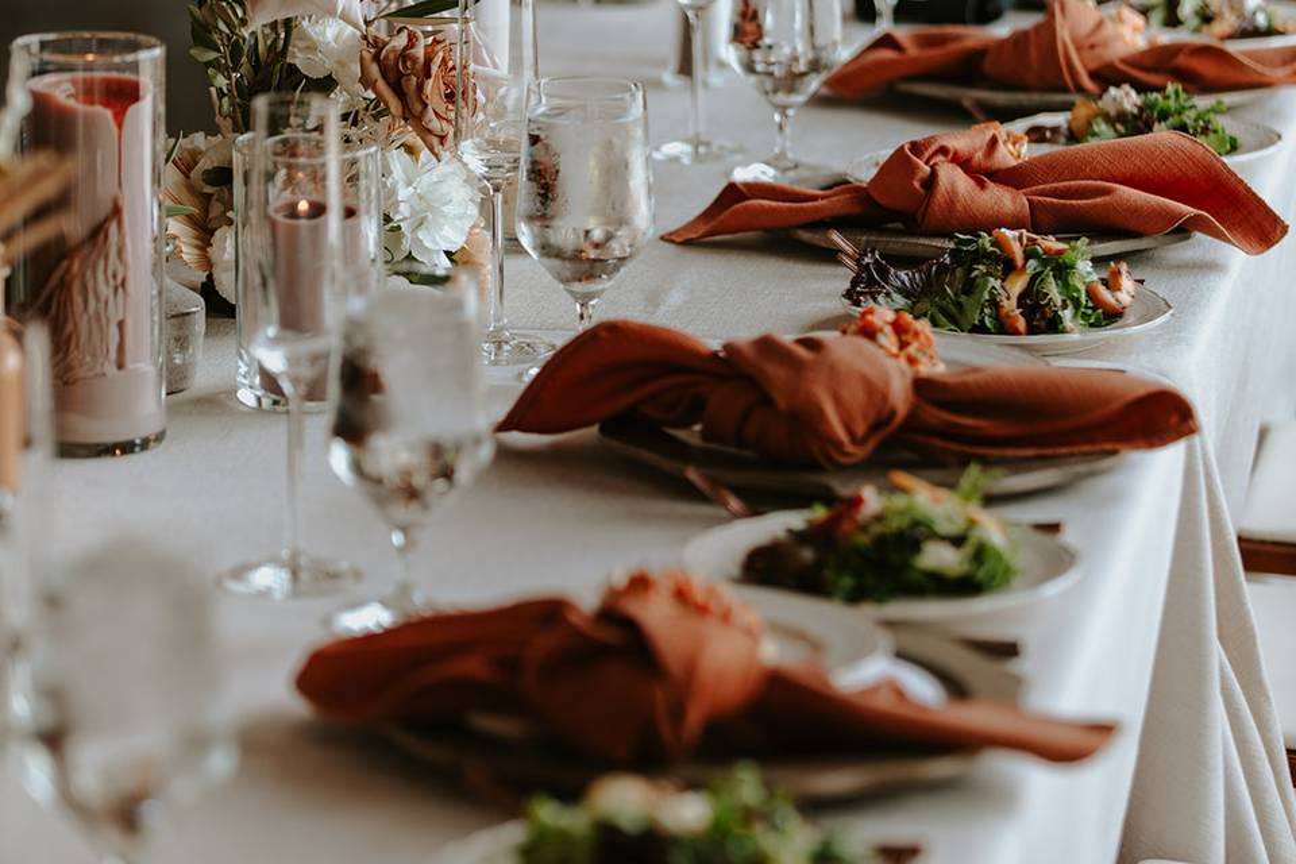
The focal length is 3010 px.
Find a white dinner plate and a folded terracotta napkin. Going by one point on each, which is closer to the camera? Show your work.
White dinner plate: at (1018, 594), depth ≈ 149.9 cm
Folded terracotta napkin: at (648, 682), depth ≈ 131.0 cm
Comparison: 131.0 < 149.9
Closer to the camera: folded terracotta napkin
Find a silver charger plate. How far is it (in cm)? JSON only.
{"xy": [778, 772], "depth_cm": 130.9}
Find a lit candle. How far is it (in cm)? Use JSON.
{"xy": [300, 263], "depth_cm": 165.2}
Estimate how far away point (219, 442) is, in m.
1.811
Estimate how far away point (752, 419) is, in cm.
170.0
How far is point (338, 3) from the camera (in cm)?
199.8
